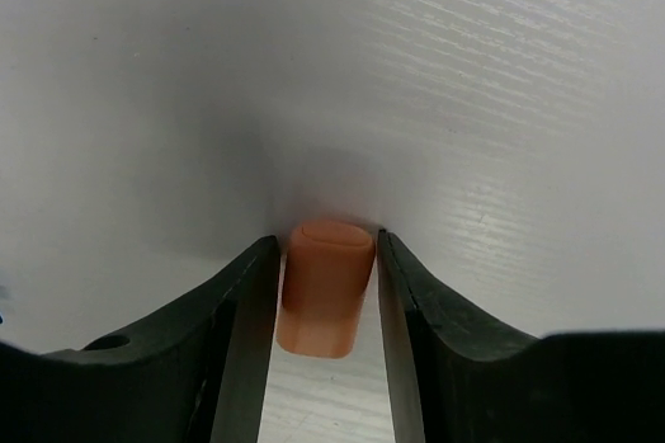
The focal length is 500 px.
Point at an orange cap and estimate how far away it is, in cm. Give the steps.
Position in the image: (325, 310)
Edge pixels: (312, 357), (333, 219)
Size in pixels = √((333 - 312)² + (357 - 219)²) = 140 px
Physical size ≈ 4.1 cm
Distance from the camera = focal length · physical size / size in pixels = 500 · 4.1 / 140 = 14.6 cm
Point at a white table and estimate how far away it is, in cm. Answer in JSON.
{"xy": [508, 62], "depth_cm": 12.9}
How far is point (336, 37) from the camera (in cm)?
12.5
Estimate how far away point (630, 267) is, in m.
0.157
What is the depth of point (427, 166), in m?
0.141
